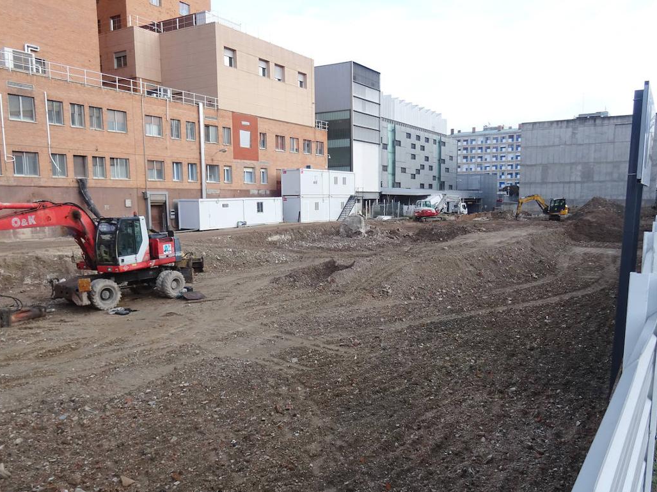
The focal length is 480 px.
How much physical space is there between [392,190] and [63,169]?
4003 cm

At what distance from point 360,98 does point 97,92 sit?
33.7m

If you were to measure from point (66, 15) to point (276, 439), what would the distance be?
37.0 m

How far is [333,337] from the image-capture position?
34.8 ft

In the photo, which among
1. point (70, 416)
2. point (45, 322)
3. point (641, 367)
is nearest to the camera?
point (641, 367)

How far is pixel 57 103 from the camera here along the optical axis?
2782cm

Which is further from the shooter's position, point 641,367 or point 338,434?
point 338,434

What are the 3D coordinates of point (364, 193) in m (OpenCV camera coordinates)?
(4.22, -6.06, 56.31)

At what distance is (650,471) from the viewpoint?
10.6ft

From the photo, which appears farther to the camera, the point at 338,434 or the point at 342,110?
the point at 342,110

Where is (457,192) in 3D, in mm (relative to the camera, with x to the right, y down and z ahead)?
(19087, -7899, 71886)

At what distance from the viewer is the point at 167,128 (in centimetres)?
3438

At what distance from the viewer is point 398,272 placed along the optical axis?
1606 cm

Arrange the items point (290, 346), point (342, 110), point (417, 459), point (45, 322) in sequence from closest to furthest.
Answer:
point (417, 459)
point (290, 346)
point (45, 322)
point (342, 110)

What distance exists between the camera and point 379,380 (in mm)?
7998

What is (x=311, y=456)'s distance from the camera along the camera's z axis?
5.78m

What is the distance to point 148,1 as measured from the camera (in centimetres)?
4254

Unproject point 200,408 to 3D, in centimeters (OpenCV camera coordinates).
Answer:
(-189, 240, 709)

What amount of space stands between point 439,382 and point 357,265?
31.5ft

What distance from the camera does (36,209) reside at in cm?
1200

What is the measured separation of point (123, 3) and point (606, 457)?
4825 centimetres

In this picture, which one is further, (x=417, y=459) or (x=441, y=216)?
(x=441, y=216)

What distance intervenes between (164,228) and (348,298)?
2379cm
